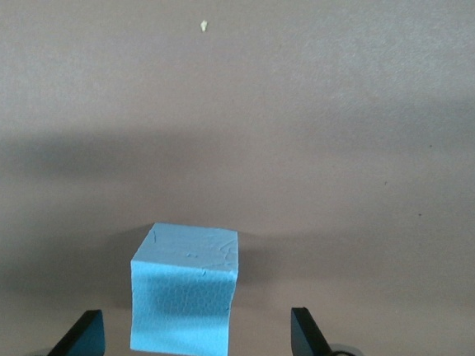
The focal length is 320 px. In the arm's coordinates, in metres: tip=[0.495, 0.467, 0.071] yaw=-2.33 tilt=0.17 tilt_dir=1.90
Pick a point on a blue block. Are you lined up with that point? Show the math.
Blue block: pixel (185, 267)
Where the gripper would land: (200, 305)
Error right in the picture ≈ -0.008 m
Error up in the picture ≈ 0.021 m
Picture right, in the arm's axes = (cos(yaw), sin(yaw)) = (cos(-2.33), sin(-2.33)) = (-0.688, -0.725)
Picture up, in the arm's axes = (-sin(yaw), cos(yaw)) = (0.725, -0.688)
Move = error right × picture right + error up × picture up = -0.008 × (-0.688, -0.725) + 0.021 × (0.725, -0.688) = (0.021, -0.009) m
New position = tip + move = (0.495, 0.467) + (0.021, -0.009) = (0.516, 0.458) m
Length of the move = √(0.021² + (-0.009)²) = 0.023 m
Lined up (within 0.02 m)? 0.023 ≥ 0.02, so no
